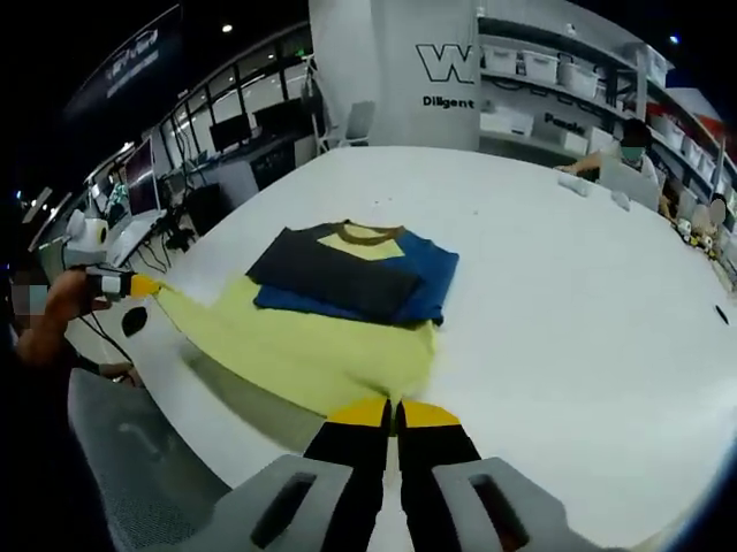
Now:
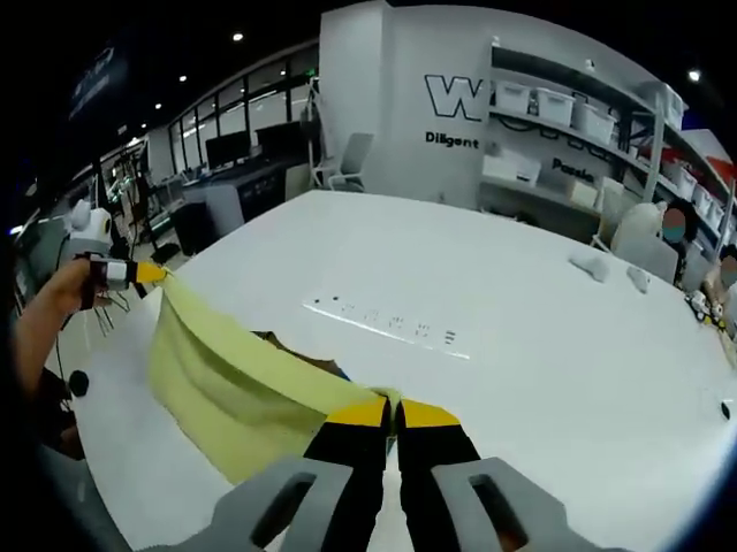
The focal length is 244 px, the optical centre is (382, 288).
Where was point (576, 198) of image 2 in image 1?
[569, 147]
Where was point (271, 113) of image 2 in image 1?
[264, 95]
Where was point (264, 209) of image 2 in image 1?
[275, 179]
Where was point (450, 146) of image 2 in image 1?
[447, 107]
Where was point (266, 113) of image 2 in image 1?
[259, 96]
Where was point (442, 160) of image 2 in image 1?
[441, 120]
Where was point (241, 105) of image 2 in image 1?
[232, 92]
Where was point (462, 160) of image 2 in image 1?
[459, 119]
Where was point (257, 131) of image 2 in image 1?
[254, 113]
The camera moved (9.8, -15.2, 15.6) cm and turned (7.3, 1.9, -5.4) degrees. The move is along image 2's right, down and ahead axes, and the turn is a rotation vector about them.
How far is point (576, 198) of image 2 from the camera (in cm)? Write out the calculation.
Same point in image 1: (569, 147)
Lens distortion: too large to triangulate
Estimated depth ~ 137.7 cm
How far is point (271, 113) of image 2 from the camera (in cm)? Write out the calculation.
Same point in image 1: (264, 95)
Lens distortion: too large to triangulate
Estimated depth ~ 279.4 cm
